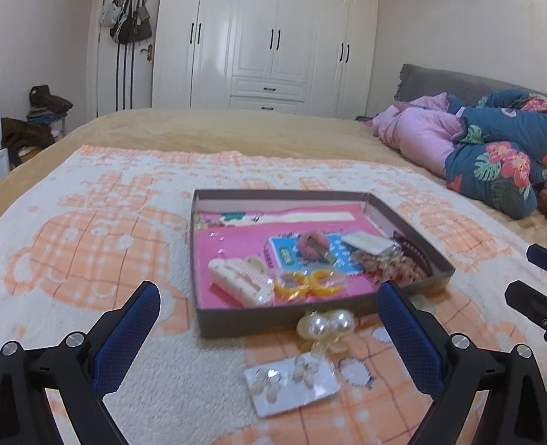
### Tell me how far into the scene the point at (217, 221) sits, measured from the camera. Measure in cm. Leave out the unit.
37.3

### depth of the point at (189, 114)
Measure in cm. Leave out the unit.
127.3

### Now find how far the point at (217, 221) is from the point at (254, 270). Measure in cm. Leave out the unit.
14.1

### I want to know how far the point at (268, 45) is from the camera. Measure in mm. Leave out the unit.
2260

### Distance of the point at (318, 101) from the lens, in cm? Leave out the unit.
266.2

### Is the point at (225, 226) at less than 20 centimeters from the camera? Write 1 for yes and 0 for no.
0

